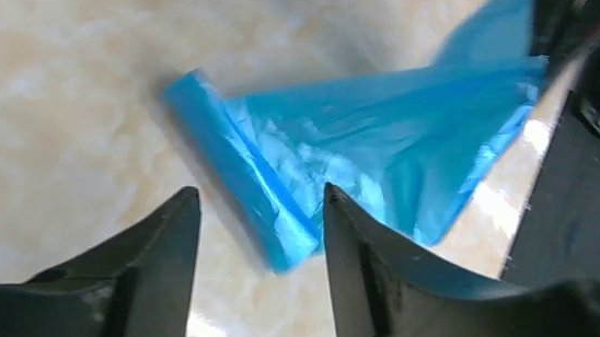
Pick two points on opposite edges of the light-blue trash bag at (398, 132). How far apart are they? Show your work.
True span ≈ 16.9 cm
Edges: (225, 184), (538, 92)
Apparent span = √((538 - 225)² + (184 - 92)²) = 326 px
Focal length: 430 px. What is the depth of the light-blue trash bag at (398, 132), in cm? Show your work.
Depth = focal length · true span / apparent span = 430 · 16.9 / 326 = 22.3 cm
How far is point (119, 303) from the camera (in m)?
0.071
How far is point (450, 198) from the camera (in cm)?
23.1
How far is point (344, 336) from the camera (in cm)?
11.4
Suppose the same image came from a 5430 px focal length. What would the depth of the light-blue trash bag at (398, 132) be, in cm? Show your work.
Depth = focal length · true span / apparent span = 5430 · 16.9 / 326 = 281.5 cm
